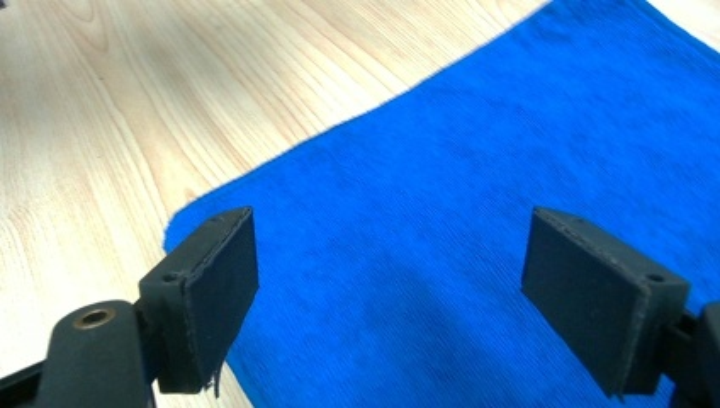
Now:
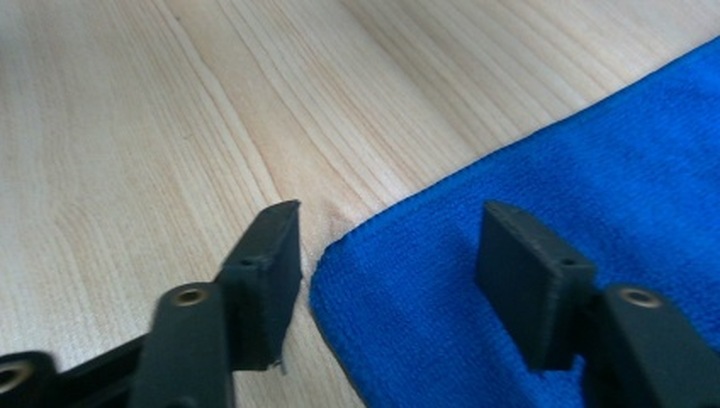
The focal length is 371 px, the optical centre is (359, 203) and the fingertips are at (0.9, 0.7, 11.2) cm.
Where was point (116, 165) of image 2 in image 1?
[51, 178]
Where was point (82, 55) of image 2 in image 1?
[33, 110]
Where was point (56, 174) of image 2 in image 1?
[11, 188]
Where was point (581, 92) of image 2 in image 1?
[373, 94]
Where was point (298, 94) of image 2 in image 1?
[178, 122]
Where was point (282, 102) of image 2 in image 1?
[167, 128]
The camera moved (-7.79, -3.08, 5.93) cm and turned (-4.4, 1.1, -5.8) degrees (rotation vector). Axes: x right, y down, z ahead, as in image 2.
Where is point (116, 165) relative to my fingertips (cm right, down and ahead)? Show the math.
Same point in image 1: (51, 178)
Lens distortion: small
Without the rotation = (51, 178) rotated by (4.4, -1.1, 5.8) degrees = (41, 116)
Shift in x = 41 − 116 = -75 px
Pixels from centre = 41 − 359 = -318 px
Depth = (focal length × move right − pixels from centre × move ahead) ÷ shift = (371 × (-7.79) − (-318) × 5.93) ÷ (-75) = (-2890.09 − (-1885.74)) ÷ (-75) = -1004.35 ÷ (-75) = 13.4 cm
Right of the camera = (x − centre x) × depth ÷ focal length = (116 − 359) × 13.4 ÷ 371 = -8.8 cm
Down from the camera = (y − centre y) × depth ÷ focal length = (165 − 203) × 13.4 ÷ 371 = -1.4 cm
From the fingertips = (right, down, depth) − fingertips = (-8.8, -1.4, 13.4) − (0.9, 0.7, 11.2) = (-9.7, -2.1, 2.2) cm
Between the fingers? no
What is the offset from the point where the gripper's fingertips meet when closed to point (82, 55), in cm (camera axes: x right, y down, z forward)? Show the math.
Same point in image 1: (33, 110)
Lens distortion: small
Without the rotation = (33, 110) rotated by (4.4, -1.1, 5.8) degrees = (24, 43)
Shift in x = 24 − 82 = -58 px
Pixels from centre = 24 − 359 = -335 px
Depth = (focal length × move right − pixels from centre × move ahead) ÷ shift = (371 × (-7.79) − (-335) × 5.93) ÷ (-58) = (-2890.09 − (-1986.55)) ÷ (-58) = -903.54 ÷ (-58) = 15.6 cm
Right of the camera ≈ -11.8 cm
Down from the camera ≈ -6.3 cm
From the fingertips = (right, down, depth) − fingertips = (-11.8, -6.3, 15.6) − (0.9, 0.7, 11.2) = (-12.7, -7.0, 4.4) cm
Between the fingers? no
